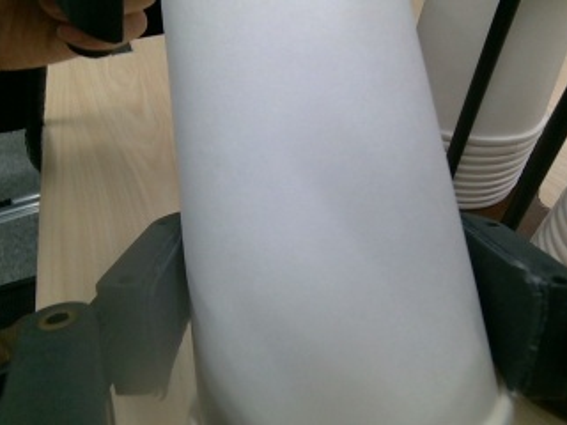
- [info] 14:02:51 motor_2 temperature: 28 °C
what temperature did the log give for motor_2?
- the log gave 28 °c for motor_2.
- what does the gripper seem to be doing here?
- handling a white paper cup
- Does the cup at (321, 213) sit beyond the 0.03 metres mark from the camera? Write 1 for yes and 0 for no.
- 1
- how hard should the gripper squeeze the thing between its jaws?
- gently, so it doesn't crush
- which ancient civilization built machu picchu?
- the inca
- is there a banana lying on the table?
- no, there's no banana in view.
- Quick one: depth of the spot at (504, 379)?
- About 0.066 metres.
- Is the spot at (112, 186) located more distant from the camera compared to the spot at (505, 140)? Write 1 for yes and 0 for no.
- 1
